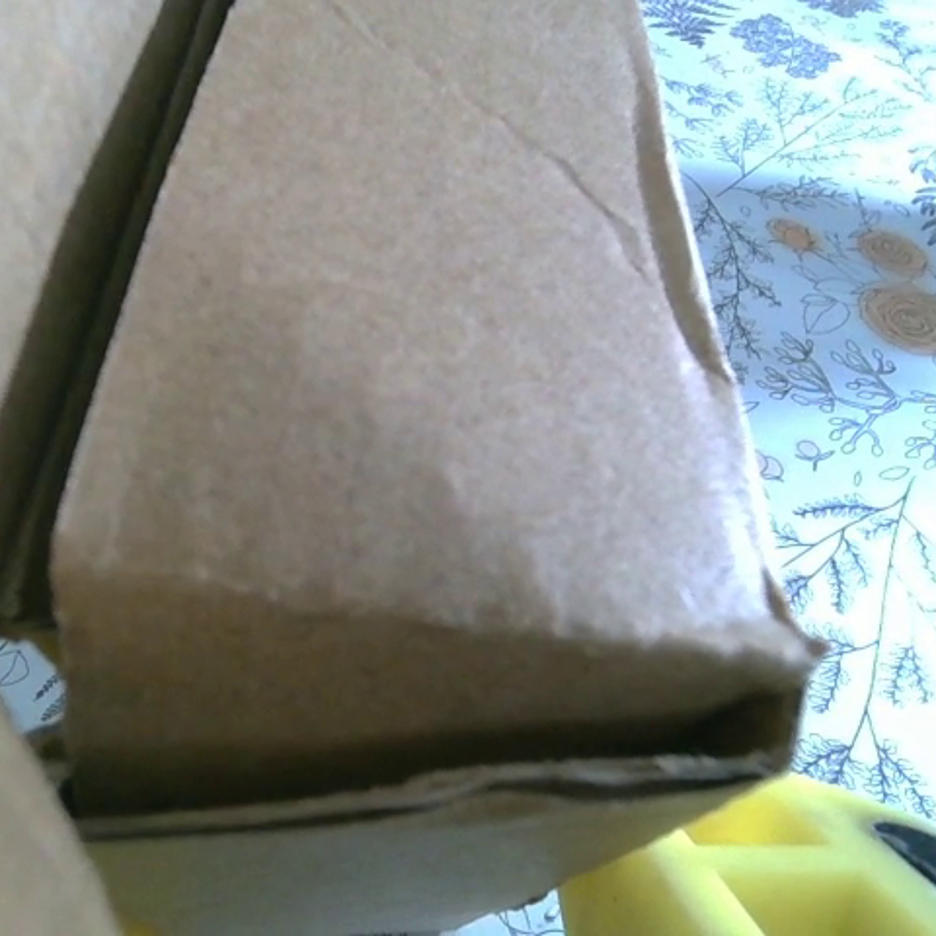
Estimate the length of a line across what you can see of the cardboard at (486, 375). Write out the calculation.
Real size ≈ 4.8 cm
Endpoints: (88, 420), (717, 349)
Size in pixels = √((717 - 88)² + (420 - 349)²) = 633 px
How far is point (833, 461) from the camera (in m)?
0.23
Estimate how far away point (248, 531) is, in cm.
5.0
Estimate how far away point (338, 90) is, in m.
0.07
